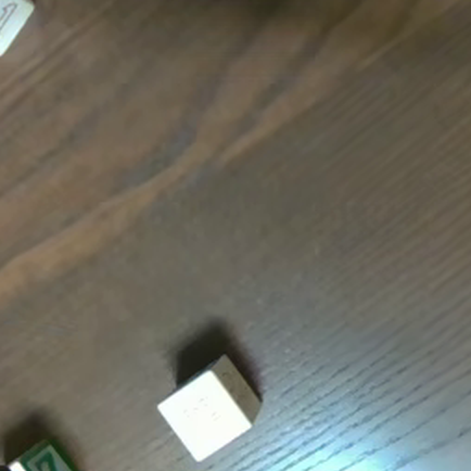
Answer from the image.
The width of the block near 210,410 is 0.037 m.
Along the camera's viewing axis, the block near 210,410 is 0.254 m out.
